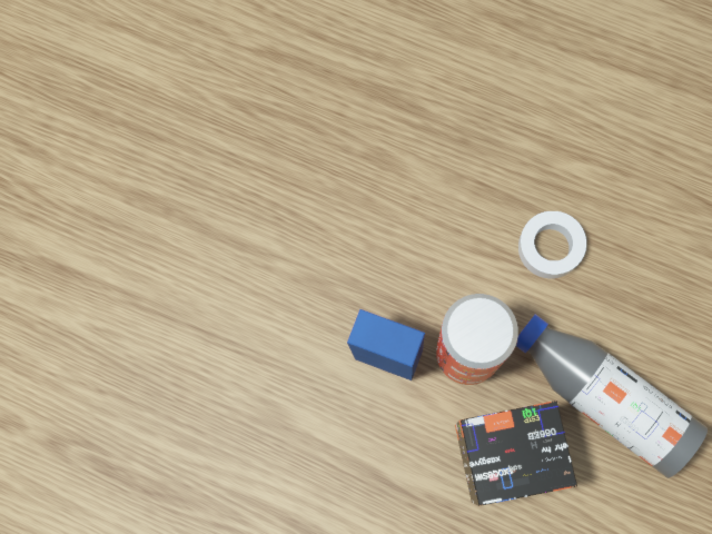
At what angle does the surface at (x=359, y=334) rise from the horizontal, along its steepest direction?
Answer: about 0°
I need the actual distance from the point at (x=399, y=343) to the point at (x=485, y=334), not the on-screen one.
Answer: about 6.4 centimetres
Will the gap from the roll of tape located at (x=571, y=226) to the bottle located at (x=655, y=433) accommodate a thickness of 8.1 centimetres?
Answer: no
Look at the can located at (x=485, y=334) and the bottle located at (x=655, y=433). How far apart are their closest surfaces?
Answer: about 0.8 centimetres
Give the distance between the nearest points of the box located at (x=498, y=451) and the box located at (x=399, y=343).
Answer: about 5.0 centimetres
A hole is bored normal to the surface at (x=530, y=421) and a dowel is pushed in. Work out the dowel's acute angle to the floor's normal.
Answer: about 0°
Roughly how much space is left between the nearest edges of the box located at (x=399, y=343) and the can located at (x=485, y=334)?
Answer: about 1.1 centimetres
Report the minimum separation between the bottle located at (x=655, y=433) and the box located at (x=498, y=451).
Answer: about 1.4 centimetres
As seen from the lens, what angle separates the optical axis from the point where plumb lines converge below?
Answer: about 13°
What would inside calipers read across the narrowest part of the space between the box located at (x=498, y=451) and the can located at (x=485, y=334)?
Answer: about 2.9 centimetres
